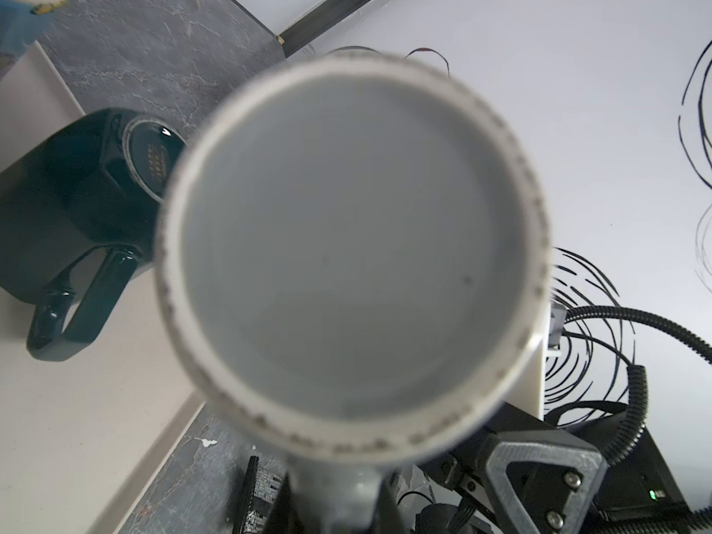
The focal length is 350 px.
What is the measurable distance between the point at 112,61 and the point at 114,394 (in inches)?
10.52

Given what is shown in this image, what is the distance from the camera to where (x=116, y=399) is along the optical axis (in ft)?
0.725

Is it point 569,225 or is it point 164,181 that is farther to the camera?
point 569,225

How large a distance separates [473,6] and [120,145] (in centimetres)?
65.5

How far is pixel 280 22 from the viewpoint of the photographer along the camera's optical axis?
66.0 cm

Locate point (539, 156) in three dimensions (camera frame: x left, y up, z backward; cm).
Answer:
(-29.9, 16.8, -59.7)

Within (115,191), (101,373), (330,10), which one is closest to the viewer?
(115,191)

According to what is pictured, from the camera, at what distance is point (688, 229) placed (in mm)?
544

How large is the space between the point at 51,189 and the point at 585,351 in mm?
708

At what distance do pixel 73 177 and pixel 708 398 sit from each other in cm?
80.3

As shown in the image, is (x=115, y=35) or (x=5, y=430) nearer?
(x=5, y=430)

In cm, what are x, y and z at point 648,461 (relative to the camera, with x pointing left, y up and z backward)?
(-19.4, -12.2, -24.3)

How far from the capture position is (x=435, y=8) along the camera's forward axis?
0.629 meters

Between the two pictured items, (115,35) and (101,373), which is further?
(115,35)

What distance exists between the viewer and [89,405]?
8.12 inches

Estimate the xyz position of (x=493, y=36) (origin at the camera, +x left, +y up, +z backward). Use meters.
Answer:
(-0.227, 0.359, -0.604)

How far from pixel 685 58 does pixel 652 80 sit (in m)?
0.042

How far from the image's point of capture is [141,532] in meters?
0.215

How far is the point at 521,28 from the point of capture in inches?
23.22

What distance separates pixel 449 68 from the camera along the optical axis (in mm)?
630

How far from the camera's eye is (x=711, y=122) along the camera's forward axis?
0.526 metres

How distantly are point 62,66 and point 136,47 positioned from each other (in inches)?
3.65

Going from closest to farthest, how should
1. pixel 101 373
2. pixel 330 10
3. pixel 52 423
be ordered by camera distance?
pixel 52 423 < pixel 101 373 < pixel 330 10
